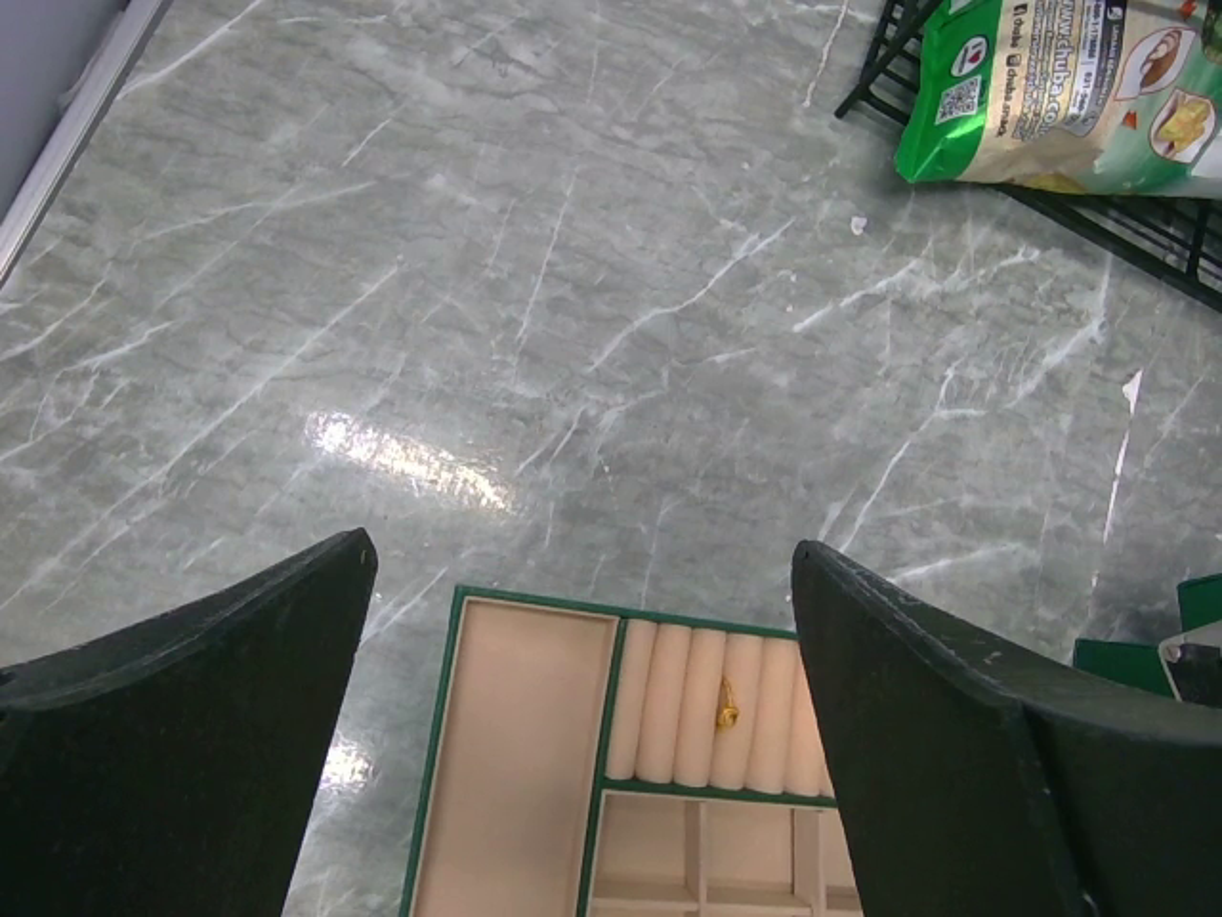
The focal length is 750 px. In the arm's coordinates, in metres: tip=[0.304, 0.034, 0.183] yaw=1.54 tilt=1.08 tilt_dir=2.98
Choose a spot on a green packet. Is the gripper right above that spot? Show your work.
Green packet: pixel (1072, 96)
Spot straight below the gripper: (499, 578)
Error right in the image ≈ 0.218 m
Error up in the image ≈ 0.197 m
Image right, in the arm's axes = (cos(yaw), sin(yaw)) = (cos(1.54), sin(1.54)) = (0.031, 1.000)
Image up, in the arm's axes = (-sin(yaw), cos(yaw)) = (-1.000, 0.031)
Move = error right × image right + error up × image up = 0.218 × (0.031, 1.000) + 0.197 × (-1.000, 0.031) = (-0.190, 0.224) m
New position = tip + move = (0.304, 0.034) + (-0.190, 0.224) = (0.114, 0.258) m
Length of the move = √((-0.190)² + 0.224²) = 0.294 m
Lined up (within 0.02 m)? 0.294 ≥ 0.02, so no
